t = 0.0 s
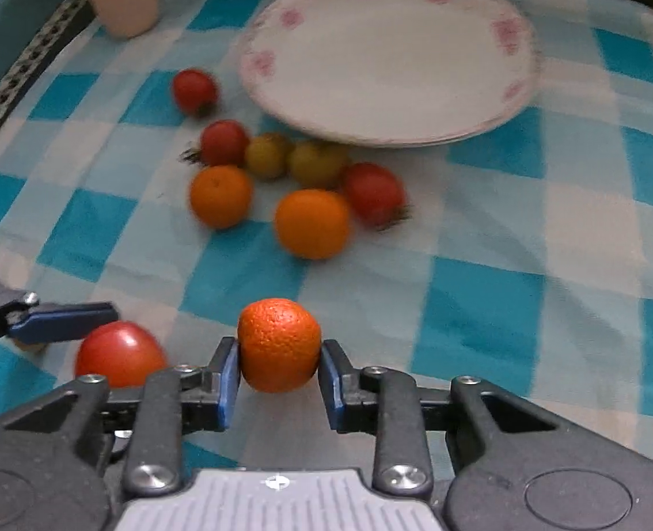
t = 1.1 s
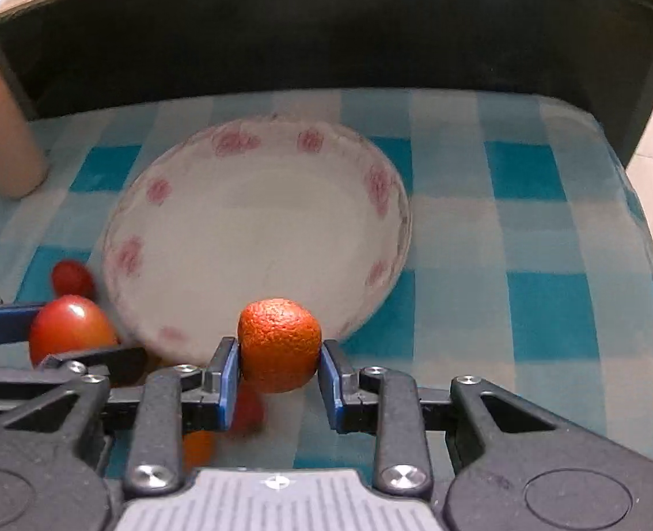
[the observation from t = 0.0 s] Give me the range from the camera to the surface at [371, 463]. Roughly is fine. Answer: 16 cm.
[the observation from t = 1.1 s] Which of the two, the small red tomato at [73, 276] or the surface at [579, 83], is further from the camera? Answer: The surface at [579, 83] is the more distant one.
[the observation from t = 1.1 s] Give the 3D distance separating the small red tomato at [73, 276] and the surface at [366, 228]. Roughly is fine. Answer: Close to 19 cm.
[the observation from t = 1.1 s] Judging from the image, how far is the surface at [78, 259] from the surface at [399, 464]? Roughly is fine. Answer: approx 29 cm
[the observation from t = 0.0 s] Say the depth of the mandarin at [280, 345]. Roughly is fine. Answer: Looks like 13 cm.
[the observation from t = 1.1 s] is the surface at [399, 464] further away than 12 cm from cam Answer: nope
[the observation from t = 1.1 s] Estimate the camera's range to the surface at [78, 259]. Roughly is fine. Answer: Roughly 28 cm.
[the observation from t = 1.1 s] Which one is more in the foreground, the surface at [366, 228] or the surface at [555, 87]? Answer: The surface at [366, 228], it seems.
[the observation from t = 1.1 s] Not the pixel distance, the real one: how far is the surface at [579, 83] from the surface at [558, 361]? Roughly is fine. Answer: About 24 cm.
